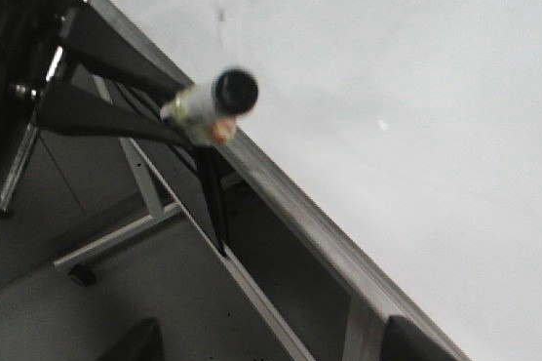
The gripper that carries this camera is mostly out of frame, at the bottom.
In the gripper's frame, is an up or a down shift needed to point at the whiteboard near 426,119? up
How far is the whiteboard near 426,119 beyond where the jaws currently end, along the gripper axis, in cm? 16.1
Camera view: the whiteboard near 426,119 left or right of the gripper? right
